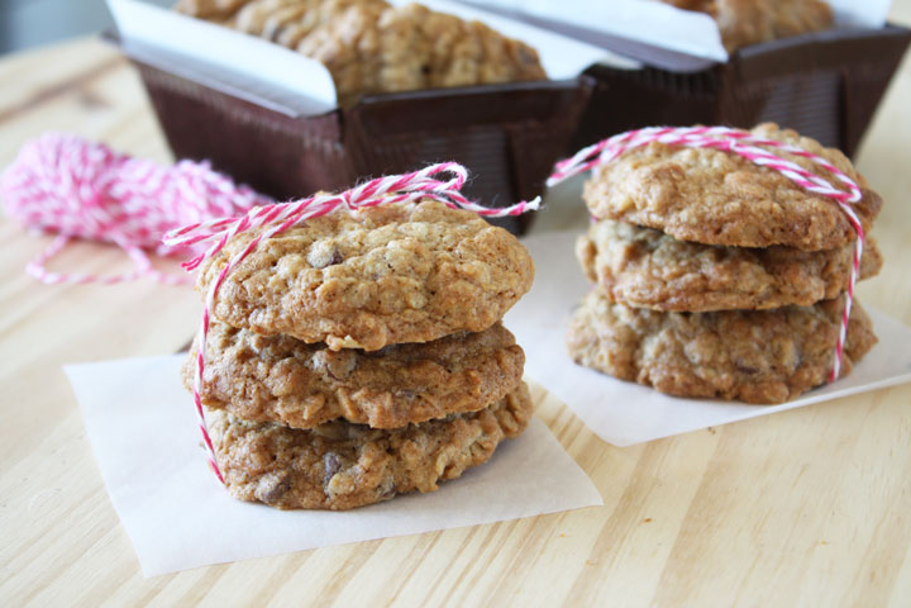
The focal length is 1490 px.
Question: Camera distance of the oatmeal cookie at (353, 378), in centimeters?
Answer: 31.5 cm.

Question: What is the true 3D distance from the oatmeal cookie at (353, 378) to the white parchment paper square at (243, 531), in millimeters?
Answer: 40 mm or so.

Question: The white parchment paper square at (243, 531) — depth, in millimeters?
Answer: It's 317 mm away.

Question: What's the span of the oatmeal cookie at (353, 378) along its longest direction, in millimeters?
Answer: I'd put the oatmeal cookie at (353, 378) at 71 mm.

